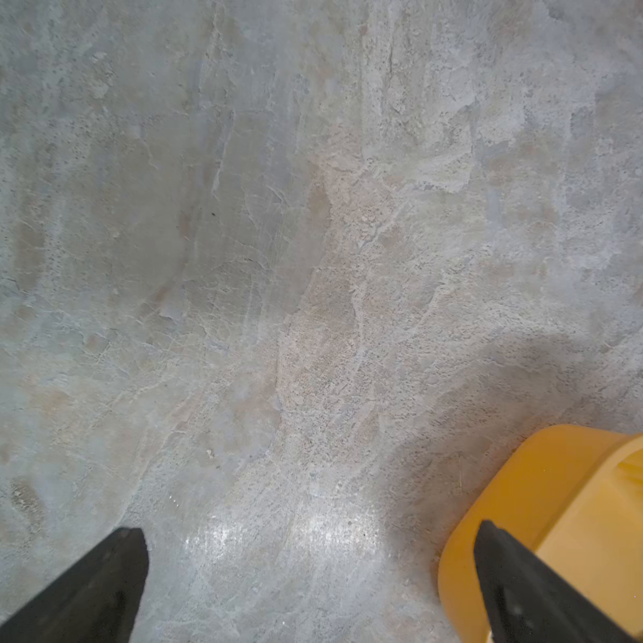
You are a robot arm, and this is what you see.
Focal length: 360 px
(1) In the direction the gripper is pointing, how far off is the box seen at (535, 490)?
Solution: Roughly 7 cm ahead of the tips.
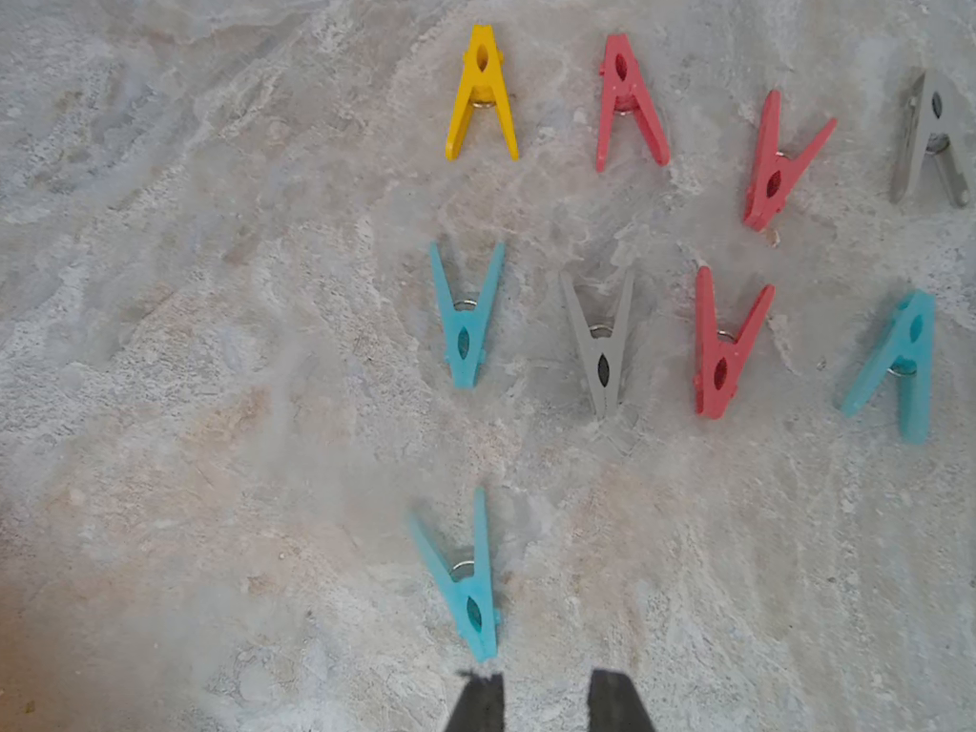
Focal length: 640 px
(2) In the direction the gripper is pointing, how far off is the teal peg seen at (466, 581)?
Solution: Roughly 11 cm ahead of the tips.
